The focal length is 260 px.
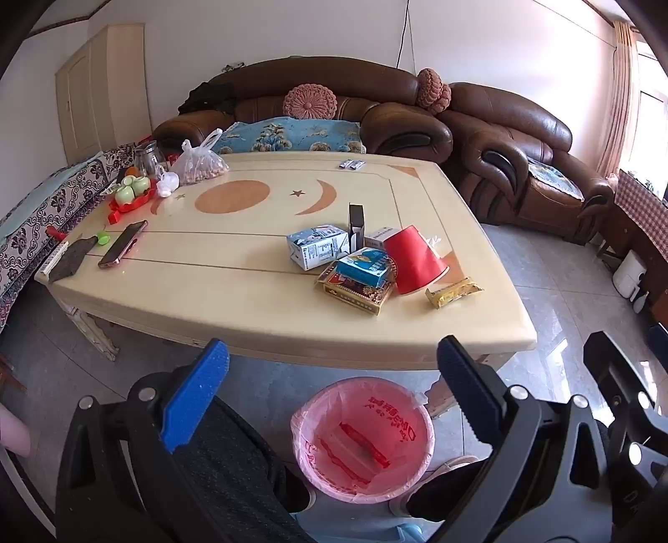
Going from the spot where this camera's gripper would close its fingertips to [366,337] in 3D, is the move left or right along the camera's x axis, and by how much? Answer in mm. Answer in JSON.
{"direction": "right", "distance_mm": 42}

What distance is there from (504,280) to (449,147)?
1.027 m

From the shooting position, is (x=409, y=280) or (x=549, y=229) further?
(x=549, y=229)

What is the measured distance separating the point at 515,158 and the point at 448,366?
5.174 feet

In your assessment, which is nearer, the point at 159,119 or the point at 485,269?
the point at 485,269

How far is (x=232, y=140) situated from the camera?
1270 mm

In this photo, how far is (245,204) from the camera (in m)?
0.583

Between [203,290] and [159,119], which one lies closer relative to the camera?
[203,290]

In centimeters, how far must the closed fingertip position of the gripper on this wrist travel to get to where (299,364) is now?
25.9

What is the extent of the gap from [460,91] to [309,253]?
6.462ft

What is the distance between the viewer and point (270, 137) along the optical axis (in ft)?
4.117

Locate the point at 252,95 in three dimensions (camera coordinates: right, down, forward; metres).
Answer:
(-0.618, -1.314, 1.557)

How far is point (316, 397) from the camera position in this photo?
43.8 cm

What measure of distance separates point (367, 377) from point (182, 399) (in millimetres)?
454

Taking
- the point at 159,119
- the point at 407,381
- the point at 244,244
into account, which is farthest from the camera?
the point at 159,119

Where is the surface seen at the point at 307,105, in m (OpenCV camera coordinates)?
(-0.174, -1.078, 1.448)

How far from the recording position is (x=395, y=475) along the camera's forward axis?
37.6 cm

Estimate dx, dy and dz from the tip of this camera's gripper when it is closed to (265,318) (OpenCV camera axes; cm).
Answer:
(-9.5, 3.4, 21.6)

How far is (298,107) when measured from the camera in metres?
1.450

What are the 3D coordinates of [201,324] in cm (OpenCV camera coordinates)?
(-19.3, 8.1, 33.4)

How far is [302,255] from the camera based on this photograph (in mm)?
383

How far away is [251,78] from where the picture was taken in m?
1.481

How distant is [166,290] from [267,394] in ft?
1.554

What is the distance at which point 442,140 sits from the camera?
1.127 metres

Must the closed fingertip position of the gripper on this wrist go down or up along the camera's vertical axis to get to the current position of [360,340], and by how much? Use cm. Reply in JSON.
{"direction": "down", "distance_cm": 5.9}

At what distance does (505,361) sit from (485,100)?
197.2 centimetres

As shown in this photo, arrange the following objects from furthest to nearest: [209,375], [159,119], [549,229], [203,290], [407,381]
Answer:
[159,119]
[549,229]
[407,381]
[203,290]
[209,375]
